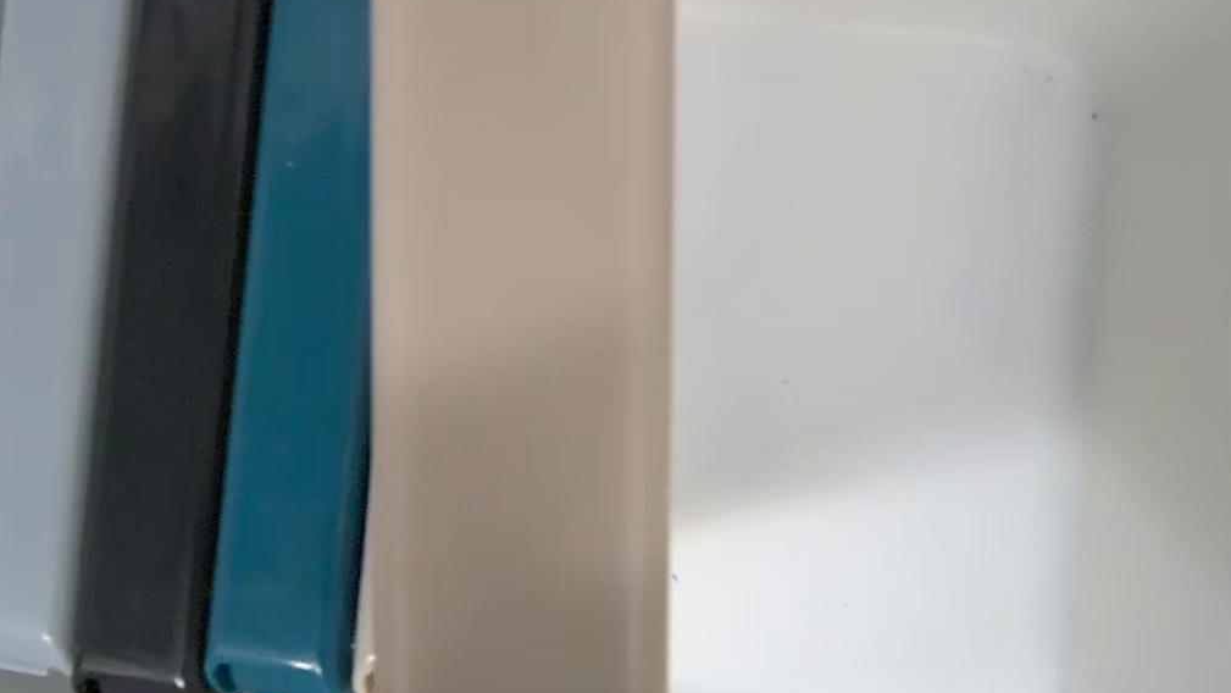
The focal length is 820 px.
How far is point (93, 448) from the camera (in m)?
0.156
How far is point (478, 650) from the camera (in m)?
0.067
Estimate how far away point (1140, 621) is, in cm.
14.9
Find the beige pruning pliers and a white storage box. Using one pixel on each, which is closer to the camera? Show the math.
Beige pruning pliers: at (523, 250), depth ≈ 6.5 cm
White storage box: at (977, 250), depth ≈ 17.6 cm
Comparison: 6.5 < 17.6
Closer to the camera: beige pruning pliers
